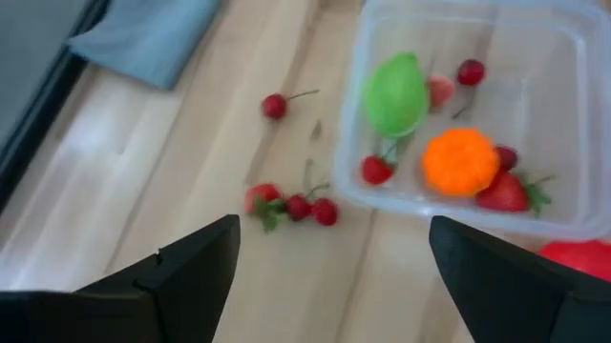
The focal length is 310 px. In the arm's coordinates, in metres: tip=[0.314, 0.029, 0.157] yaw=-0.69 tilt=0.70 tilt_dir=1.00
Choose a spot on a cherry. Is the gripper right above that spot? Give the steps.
Cherry: pixel (275, 106)
Spot straight below the gripper: (340, 260)
Error right in the picture ≈ -0.055 m
Error up in the picture ≈ 0.135 m
Picture right, in the arm's axes = (cos(yaw), sin(yaw)) = (cos(-0.69), sin(-0.69)) = (0.771, -0.637)
Picture up, in the arm's axes = (-sin(yaw), cos(yaw)) = (0.637, 0.771)
Move = error right × picture right + error up × picture up = -0.055 × (0.771, -0.637) + 0.135 × (0.637, 0.771) = (0.044, 0.139) m
New position = tip + move = (0.314, 0.029) + (0.044, 0.139) = (0.358, 0.168) m
Length of the move = √(0.044² + 0.139²) = 0.146 m
Lined up (within 0.02 m)? 0.146 ≥ 0.02, so no
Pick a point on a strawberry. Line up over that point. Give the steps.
Strawberry: pixel (506, 193)
Spot straight below the gripper: (340, 260)
Error right in the picture ≈ 0.121 m
Error up in the picture ≈ 0.042 m
Picture right, in the arm's axes = (cos(yaw), sin(yaw)) = (cos(-0.69), sin(-0.69)) = (0.771, -0.637)
Picture up, in the arm's axes = (-sin(yaw), cos(yaw)) = (0.637, 0.771)
Move = error right × picture right + error up × picture up = 0.121 × (0.771, -0.637) + 0.042 × (0.637, 0.771) = (0.120, -0.045) m
New position = tip + move = (0.314, 0.029) + (0.120, -0.045) = (0.434, -0.016) m
Length of the move = √(0.120² + (-0.045)²) = 0.128 m
Lined up to begin with (within 0.02 m)? 0.128 ≥ 0.02, so no
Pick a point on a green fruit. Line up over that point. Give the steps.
Green fruit: pixel (396, 91)
Spot straight below the gripper: (340, 260)
Error right in the picture ≈ 0.047 m
Error up in the picture ≈ 0.118 m
Picture right, in the arm's axes = (cos(yaw), sin(yaw)) = (cos(-0.69), sin(-0.69)) = (0.771, -0.637)
Picture up, in the arm's axes = (-sin(yaw), cos(yaw)) = (0.637, 0.771)
Move = error right × picture right + error up × picture up = 0.047 × (0.771, -0.637) + 0.118 × (0.637, 0.771) = (0.111, 0.061) m
New position = tip + move = (0.314, 0.029) + (0.111, 0.061) = (0.425, 0.090) m
Length of the move = √(0.111² + 0.061²) = 0.127 m
Lined up to begin with (within 0.02 m)? 0.127 ≥ 0.02, so no
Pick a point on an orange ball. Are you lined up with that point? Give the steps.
Orange ball: pixel (460, 161)
Spot straight below the gripper: (340, 260)
Error right in the picture ≈ 0.089 m
Error up in the picture ≈ 0.065 m
Picture right, in the arm's axes = (cos(yaw), sin(yaw)) = (cos(-0.69), sin(-0.69)) = (0.771, -0.637)
Picture up, in the arm's axes = (-sin(yaw), cos(yaw)) = (0.637, 0.771)
Move = error right × picture right + error up × picture up = 0.089 × (0.771, -0.637) + 0.065 × (0.637, 0.771) = (0.110, -0.007) m
New position = tip + move = (0.314, 0.029) + (0.110, -0.007) = (0.424, 0.022) m
Length of the move = √(0.110² + (-0.007)²) = 0.110 m
Lined up (within 0.02 m)? 0.110 ≥ 0.02, so no
